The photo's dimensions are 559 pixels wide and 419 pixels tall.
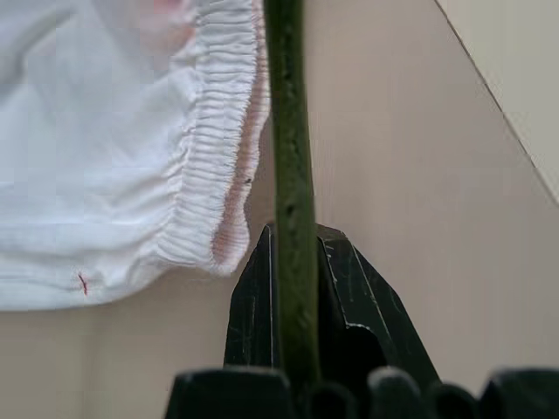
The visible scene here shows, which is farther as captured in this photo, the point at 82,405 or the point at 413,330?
the point at 82,405

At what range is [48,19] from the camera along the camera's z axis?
0.541 ft

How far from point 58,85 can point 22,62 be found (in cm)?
2.0

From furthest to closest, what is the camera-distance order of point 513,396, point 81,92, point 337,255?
point 81,92 → point 337,255 → point 513,396

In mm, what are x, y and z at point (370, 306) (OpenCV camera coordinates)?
(18, 18, 63)

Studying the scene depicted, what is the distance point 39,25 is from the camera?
0.165 meters

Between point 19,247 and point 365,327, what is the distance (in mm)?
151

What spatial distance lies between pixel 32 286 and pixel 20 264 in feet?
0.037

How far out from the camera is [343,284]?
0.218 ft

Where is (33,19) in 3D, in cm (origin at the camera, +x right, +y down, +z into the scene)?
(-12.3, -9.7, 17.3)

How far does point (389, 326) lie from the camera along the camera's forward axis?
0.061 m

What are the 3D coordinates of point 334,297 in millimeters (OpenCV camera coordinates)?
(11, 16, 64)

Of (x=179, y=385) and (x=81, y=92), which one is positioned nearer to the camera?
(x=179, y=385)

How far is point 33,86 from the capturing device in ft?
0.539

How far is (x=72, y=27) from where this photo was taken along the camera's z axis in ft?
0.541

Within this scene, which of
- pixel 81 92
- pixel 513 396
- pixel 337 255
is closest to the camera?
pixel 513 396

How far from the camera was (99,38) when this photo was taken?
0.162 m

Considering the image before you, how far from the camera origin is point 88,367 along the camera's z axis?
0.165 metres

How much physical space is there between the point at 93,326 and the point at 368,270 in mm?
143

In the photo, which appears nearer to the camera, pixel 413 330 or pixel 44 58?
pixel 413 330

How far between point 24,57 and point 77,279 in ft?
0.366

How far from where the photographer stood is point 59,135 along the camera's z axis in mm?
160
